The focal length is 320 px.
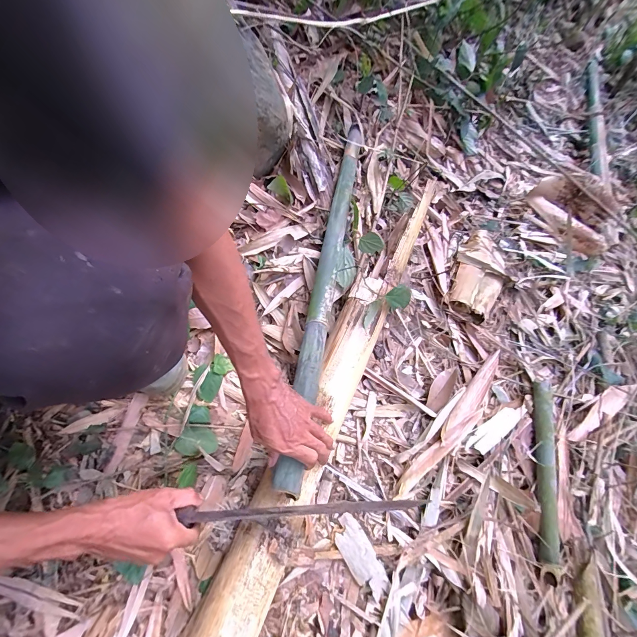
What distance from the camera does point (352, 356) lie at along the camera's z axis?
1.781ft

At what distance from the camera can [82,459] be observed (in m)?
0.459

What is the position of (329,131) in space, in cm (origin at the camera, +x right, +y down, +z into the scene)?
(3.1, -51.3, 86.7)

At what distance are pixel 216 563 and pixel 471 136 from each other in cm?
139.2

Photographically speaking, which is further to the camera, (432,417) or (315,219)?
(315,219)

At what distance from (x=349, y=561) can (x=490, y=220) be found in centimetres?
102.0

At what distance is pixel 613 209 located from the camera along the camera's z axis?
1.061 meters

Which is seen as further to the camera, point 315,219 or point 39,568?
point 315,219

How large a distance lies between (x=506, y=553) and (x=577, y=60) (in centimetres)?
274.4

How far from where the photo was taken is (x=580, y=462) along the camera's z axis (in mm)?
690

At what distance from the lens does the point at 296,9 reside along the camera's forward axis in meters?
0.797

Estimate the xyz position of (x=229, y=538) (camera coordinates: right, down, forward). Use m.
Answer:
(-0.133, 0.328, 0.470)

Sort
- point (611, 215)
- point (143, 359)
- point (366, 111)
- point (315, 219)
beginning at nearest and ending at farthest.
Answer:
point (143, 359)
point (315, 219)
point (366, 111)
point (611, 215)

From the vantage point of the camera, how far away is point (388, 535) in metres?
0.536

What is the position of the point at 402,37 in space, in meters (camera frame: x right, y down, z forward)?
(0.262, -0.873, 0.980)

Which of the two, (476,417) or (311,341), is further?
(476,417)

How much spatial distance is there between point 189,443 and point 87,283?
1.330 ft

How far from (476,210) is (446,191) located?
0.118 m

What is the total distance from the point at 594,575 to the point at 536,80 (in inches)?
85.14

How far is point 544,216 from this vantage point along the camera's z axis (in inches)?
41.87

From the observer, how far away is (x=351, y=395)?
1.698ft

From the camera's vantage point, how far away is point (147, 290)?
0.593 feet

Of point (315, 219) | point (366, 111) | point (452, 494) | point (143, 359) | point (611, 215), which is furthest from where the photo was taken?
point (611, 215)
